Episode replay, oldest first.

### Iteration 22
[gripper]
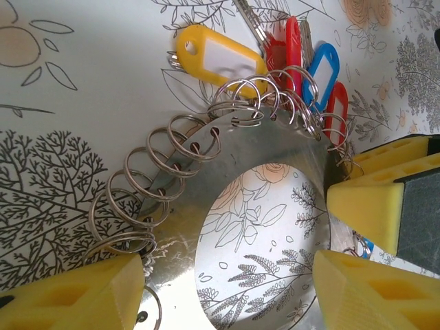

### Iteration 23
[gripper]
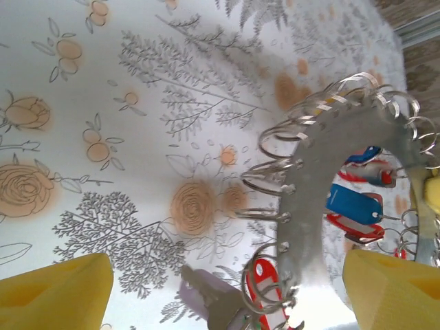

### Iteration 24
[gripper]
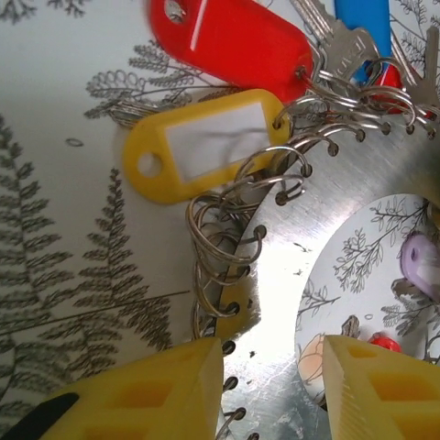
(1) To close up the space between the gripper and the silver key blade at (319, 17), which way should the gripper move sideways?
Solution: right
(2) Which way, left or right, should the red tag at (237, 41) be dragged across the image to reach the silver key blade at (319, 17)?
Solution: right
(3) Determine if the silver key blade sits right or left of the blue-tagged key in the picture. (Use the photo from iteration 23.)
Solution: left
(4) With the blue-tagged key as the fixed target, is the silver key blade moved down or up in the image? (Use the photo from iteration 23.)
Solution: up
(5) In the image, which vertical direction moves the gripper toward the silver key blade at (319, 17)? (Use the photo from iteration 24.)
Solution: up
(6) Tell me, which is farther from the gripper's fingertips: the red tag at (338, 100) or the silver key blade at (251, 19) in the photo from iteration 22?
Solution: the red tag
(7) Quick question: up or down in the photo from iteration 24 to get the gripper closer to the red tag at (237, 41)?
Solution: up
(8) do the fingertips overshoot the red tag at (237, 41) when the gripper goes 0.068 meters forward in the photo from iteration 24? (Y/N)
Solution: Y
